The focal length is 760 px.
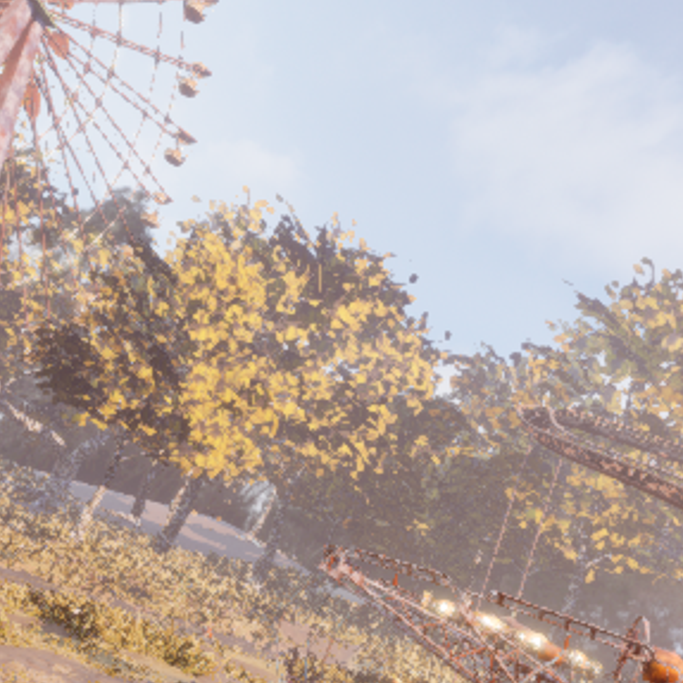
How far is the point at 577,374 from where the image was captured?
7584 cm

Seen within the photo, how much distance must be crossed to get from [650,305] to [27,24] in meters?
57.9

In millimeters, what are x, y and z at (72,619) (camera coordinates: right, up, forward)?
(-7349, -7678, 20272)

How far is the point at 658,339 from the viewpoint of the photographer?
72.9 meters

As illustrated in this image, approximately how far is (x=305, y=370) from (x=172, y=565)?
16.6 metres

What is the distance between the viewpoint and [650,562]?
6638 cm

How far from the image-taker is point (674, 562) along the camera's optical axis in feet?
235

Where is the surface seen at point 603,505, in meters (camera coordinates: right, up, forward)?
(23.77, -15.19, 68.84)

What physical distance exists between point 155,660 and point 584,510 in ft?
177

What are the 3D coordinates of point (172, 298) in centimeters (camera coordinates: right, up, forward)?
(-924, 217, 4167)

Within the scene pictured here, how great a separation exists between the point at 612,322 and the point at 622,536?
1912cm

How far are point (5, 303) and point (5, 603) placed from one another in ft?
180

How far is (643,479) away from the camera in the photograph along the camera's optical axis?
34.7 m

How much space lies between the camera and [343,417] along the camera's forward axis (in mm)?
58069

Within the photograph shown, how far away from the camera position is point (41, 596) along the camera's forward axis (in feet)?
78.8

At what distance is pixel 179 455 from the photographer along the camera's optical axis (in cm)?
4371

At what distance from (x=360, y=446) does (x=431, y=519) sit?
17.4 meters

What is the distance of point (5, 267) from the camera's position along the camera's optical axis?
69.0 metres
